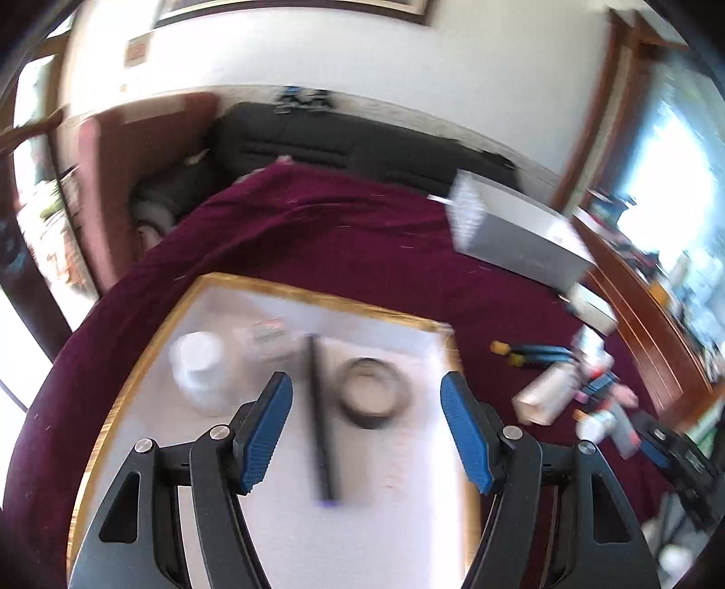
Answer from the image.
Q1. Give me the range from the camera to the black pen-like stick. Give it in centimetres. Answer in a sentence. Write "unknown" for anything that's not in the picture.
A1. It's 18.0 cm away.

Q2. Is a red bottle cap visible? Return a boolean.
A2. False

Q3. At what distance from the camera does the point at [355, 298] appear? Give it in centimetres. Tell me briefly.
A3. 30.5 cm, roughly.

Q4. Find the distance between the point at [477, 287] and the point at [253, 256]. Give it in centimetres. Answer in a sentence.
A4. I'd say 31.4 cm.

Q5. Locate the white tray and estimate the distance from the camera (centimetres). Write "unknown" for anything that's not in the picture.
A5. [408, 453], 18.5 cm

